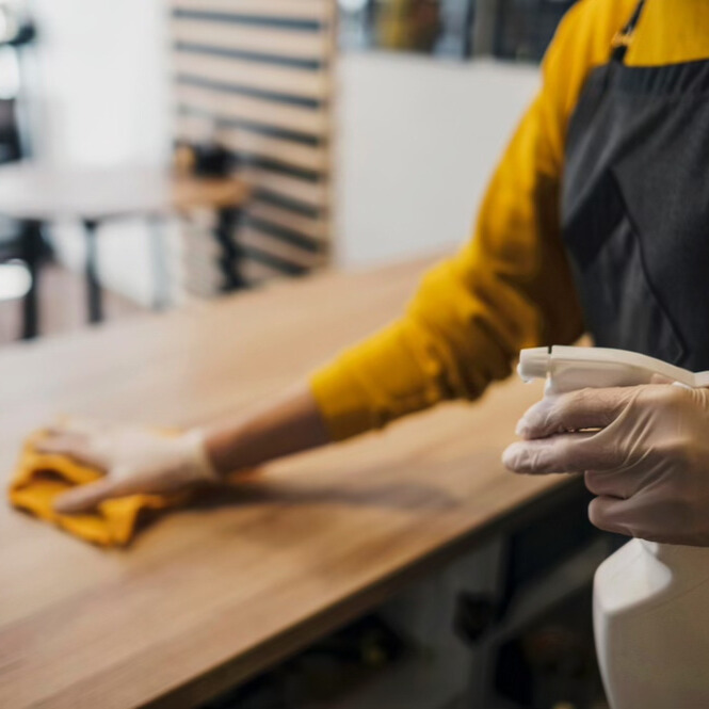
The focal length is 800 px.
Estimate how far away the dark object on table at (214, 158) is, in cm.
300.6
